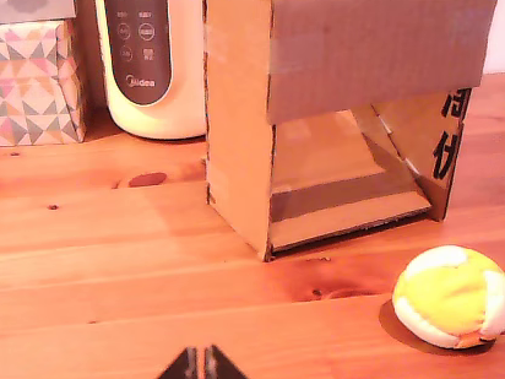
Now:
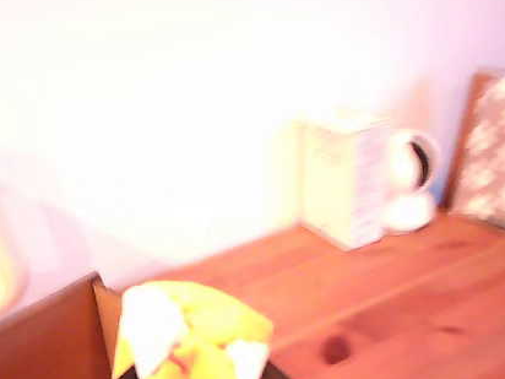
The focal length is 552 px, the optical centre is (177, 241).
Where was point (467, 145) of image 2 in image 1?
out of view
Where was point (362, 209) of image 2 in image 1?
out of view
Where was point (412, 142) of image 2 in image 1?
out of view
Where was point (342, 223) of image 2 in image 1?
out of view
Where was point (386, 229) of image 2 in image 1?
out of view
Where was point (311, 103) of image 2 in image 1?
out of view
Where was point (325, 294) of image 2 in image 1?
out of view
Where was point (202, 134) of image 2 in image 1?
out of view
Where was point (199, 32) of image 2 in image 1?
out of view
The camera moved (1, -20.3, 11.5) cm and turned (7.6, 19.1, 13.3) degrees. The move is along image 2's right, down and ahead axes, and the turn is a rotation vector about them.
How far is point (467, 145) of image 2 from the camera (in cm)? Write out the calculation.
Match in image 1: out of view, so can't triangulate
Depth by eye ≈ 70.8 cm
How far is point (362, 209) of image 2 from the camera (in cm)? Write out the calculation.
Match in image 1: out of view, so can't triangulate
Depth by eye ≈ 65.3 cm
